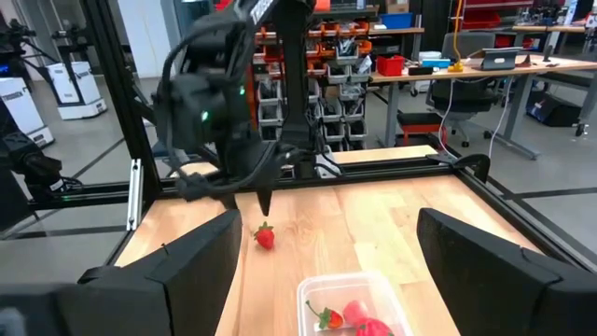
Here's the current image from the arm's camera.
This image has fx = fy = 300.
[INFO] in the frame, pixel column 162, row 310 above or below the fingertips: below
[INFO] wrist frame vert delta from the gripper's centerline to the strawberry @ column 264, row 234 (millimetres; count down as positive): 236
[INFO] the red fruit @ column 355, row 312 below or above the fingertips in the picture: below
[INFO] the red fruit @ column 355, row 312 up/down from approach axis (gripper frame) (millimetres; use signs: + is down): 252
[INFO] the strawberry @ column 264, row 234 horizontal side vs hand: left
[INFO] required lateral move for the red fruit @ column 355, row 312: right
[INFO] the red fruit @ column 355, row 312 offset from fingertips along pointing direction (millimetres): 202
